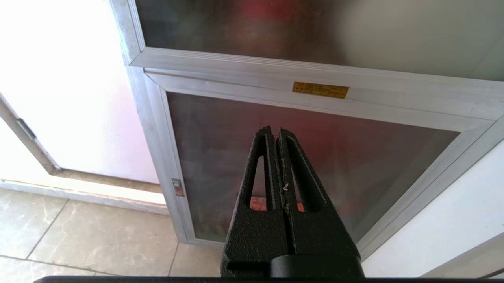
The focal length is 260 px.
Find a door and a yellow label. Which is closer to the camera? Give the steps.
Door: pixel (354, 31), depth ≈ 35.5 cm
Yellow label: pixel (320, 89), depth ≈ 42.3 cm
Compare the depths: 35.5 < 42.3
Closer to the camera: door
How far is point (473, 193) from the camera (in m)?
0.48
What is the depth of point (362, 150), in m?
0.51
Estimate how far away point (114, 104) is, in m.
0.81
